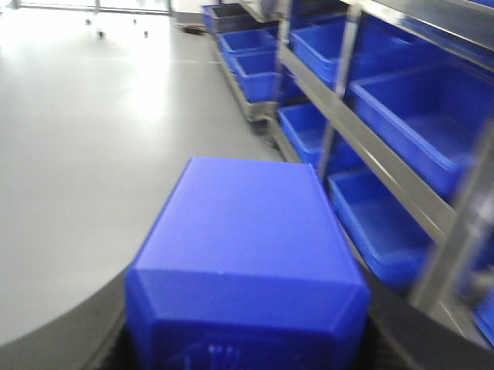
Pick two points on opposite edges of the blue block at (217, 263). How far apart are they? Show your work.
Actual size ≈ 4.8 cm
Opposite edges: (131, 263), (355, 263)
Size in the image = 355 - 131 = 224 px
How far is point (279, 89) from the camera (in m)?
2.07
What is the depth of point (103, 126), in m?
2.27
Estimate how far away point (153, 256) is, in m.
0.08
